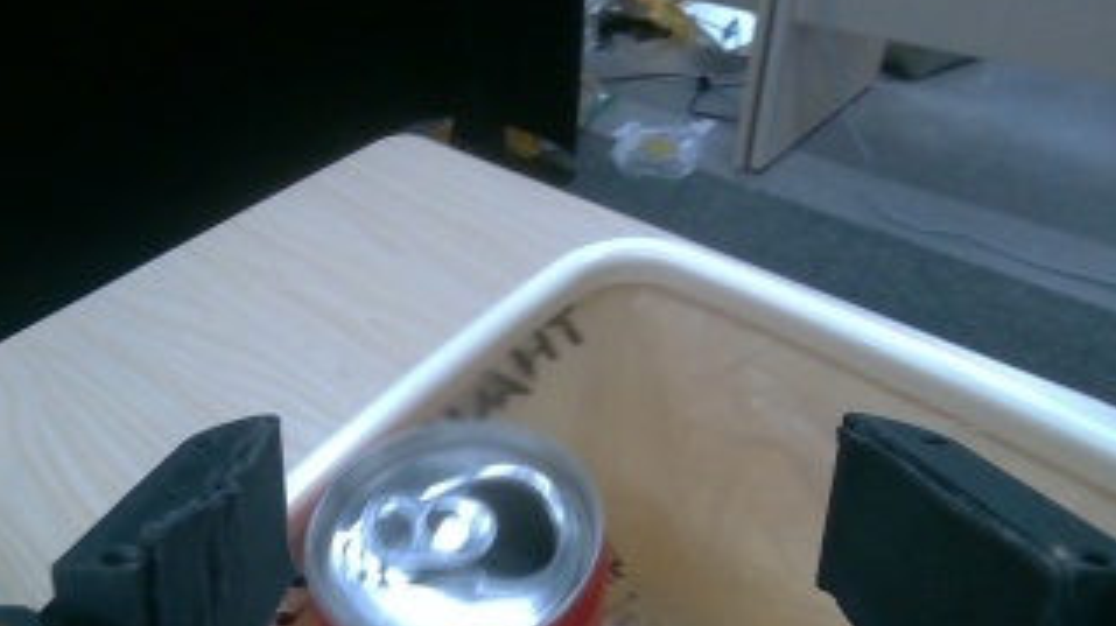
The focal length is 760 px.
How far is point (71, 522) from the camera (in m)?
0.345
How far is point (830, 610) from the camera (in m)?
0.229
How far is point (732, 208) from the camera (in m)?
1.571
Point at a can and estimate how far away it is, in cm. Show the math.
Pixel: (456, 519)
Endpoints: (323, 620), (603, 620)
Span in pixels = 603 - 323 = 280 px
True span ≈ 4.8 cm
Depth = focal length * true span / span in pixels = 760 * 4.8 / 280 = 13.0 cm
